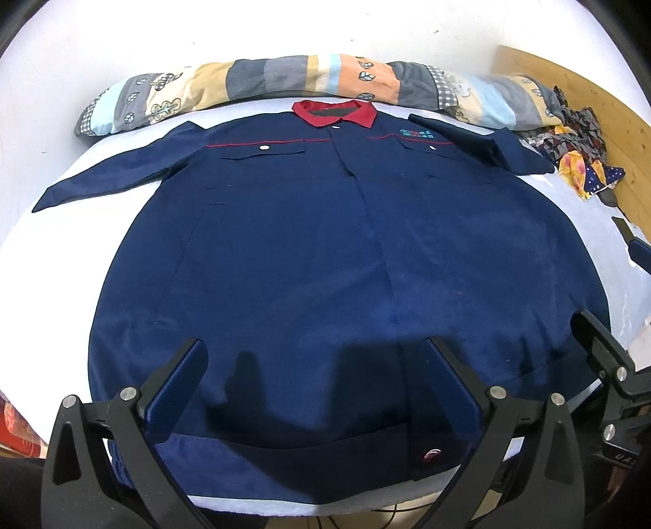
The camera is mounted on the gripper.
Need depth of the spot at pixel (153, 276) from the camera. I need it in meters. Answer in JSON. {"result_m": 0.166}
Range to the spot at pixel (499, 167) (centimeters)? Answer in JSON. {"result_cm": 30.0}
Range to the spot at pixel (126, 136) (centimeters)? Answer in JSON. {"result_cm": 51.2}
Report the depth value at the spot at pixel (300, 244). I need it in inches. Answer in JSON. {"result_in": 7.6}
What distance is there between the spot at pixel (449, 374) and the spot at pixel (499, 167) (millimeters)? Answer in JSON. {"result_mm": 391}
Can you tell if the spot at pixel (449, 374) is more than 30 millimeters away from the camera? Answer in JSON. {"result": true}
